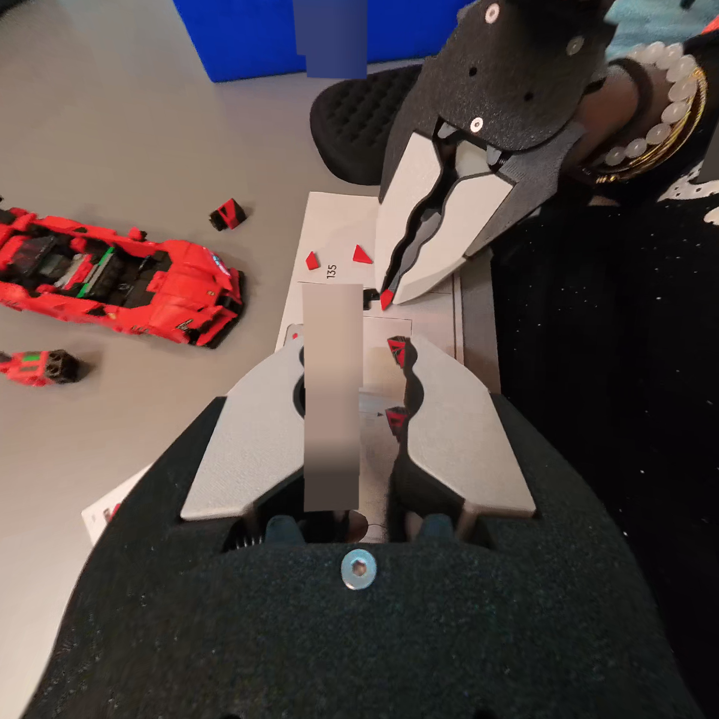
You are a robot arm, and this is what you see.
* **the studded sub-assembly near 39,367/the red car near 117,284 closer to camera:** studded sub-assembly
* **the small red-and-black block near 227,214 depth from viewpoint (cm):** 23.6
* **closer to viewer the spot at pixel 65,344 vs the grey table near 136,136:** spot at pixel 65,344
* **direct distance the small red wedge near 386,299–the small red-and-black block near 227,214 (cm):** 14.3
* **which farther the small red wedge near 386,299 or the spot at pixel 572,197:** spot at pixel 572,197
